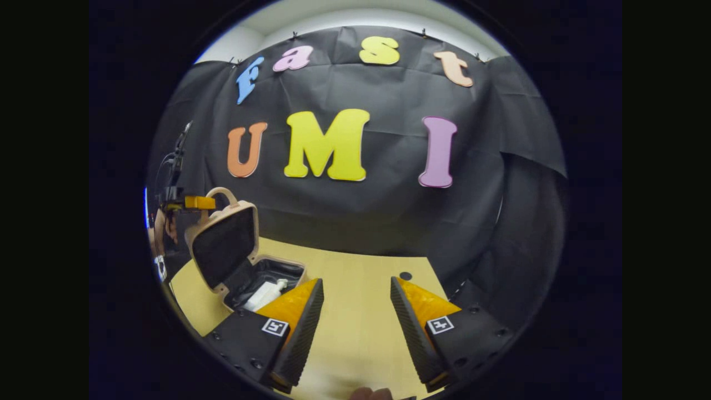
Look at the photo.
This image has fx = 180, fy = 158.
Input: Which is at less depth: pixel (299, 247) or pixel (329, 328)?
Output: pixel (329, 328)
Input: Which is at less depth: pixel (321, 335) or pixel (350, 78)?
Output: pixel (321, 335)
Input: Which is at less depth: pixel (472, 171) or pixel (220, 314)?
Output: pixel (220, 314)
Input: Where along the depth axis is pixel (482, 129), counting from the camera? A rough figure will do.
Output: 60 centimeters
